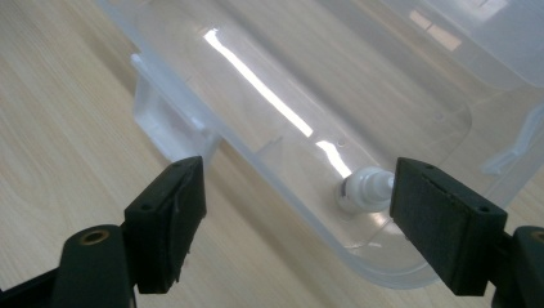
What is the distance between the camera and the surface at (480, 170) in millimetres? 235 millimeters
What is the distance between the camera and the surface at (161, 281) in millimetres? 69 millimeters
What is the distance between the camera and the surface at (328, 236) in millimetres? 225 millimeters
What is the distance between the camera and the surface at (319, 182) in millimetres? 236 millimeters
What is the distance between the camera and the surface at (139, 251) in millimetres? 68 millimeters
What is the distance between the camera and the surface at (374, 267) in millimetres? 220 millimeters
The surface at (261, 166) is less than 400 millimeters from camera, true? Yes
